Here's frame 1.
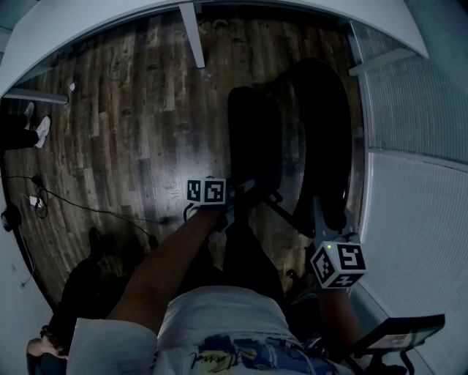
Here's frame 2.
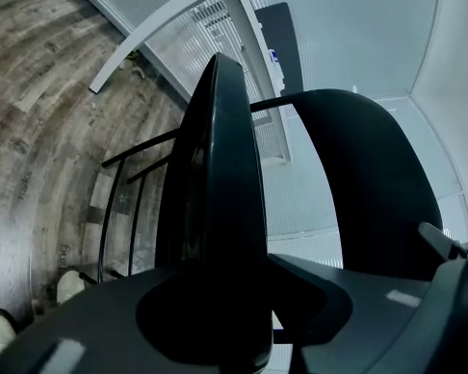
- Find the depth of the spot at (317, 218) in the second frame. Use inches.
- roughly 38.4 inches
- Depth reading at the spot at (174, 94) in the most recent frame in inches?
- roughly 41.1 inches
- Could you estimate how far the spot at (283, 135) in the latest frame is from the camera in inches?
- roughly 32.3 inches
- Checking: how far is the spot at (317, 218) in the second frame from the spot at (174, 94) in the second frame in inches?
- roughly 59.0 inches
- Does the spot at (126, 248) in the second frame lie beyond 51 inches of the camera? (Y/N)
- N
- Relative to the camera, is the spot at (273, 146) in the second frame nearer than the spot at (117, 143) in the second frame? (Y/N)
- N
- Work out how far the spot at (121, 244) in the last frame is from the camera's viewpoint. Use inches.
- roughly 21.0 inches
